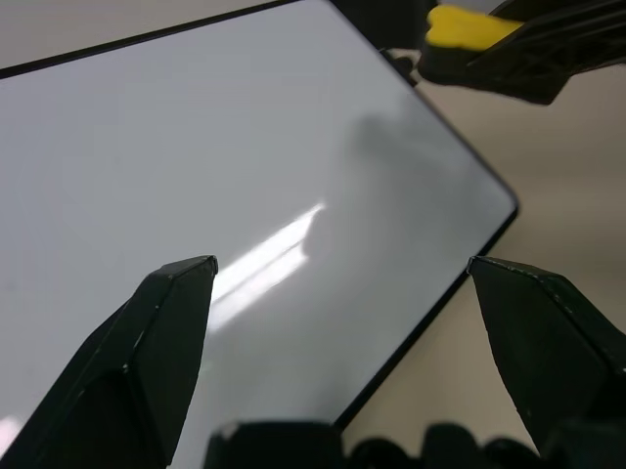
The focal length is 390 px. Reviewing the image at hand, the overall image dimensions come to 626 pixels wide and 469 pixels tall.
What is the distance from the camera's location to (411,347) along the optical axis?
16.3 cm

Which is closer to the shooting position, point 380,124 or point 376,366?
point 376,366

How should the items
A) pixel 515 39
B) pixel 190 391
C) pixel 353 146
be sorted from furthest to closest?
pixel 353 146 > pixel 515 39 > pixel 190 391

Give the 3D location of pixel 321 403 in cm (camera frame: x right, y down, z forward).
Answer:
(0.3, 6.0, 13.7)

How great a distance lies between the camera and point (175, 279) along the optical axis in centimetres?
7.5

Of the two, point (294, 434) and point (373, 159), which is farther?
point (373, 159)

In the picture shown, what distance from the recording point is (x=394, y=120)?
0.745 ft

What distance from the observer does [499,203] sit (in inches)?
9.01

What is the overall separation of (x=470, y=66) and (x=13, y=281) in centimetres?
18.6

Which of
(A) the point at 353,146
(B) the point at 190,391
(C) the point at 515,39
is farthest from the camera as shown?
(A) the point at 353,146

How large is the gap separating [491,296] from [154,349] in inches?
3.00

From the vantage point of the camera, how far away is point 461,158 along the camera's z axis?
23.3cm

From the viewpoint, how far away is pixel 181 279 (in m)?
0.077

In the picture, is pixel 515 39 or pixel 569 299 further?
pixel 515 39

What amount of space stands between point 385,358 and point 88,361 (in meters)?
0.117

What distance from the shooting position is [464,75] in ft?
0.537

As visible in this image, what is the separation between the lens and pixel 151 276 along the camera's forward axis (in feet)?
0.252

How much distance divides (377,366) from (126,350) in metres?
0.110

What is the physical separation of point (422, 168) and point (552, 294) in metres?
0.155

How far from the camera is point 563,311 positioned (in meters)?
0.068

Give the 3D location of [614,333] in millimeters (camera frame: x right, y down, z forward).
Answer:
(50, 16, 63)

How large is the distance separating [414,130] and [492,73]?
0.242 feet

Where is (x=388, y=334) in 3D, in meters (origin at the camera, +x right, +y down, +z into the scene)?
(0.031, 0.041, 0.158)
